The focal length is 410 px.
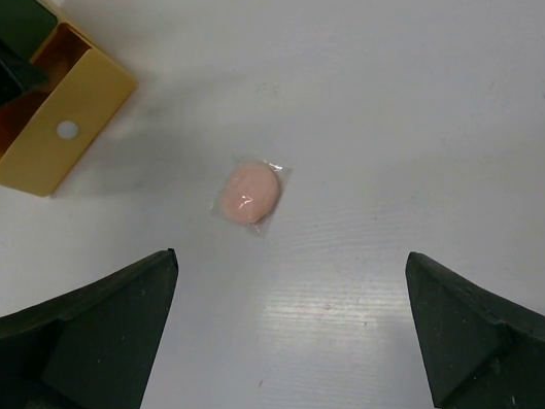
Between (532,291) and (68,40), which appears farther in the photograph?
(68,40)

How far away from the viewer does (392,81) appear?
34.8cm

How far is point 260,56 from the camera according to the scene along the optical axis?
42.9 centimetres

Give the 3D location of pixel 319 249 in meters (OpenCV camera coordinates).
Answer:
(0.039, 0.037, 0.332)

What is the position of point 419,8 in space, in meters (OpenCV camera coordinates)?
(0.134, -0.178, 0.358)

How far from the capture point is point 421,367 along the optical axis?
271 millimetres

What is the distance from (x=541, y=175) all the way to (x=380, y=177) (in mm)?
116

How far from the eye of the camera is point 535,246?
10.24 inches

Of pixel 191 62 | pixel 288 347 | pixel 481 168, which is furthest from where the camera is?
pixel 191 62

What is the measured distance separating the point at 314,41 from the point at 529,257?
0.909ft

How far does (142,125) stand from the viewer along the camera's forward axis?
48.0 centimetres

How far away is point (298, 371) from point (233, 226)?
0.461 ft

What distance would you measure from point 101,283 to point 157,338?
34 mm

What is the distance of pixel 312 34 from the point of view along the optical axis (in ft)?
1.331

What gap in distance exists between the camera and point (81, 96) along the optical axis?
46.4 centimetres

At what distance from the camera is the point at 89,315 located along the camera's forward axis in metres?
0.097

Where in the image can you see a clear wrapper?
(251,194)

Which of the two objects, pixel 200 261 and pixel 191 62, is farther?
pixel 191 62
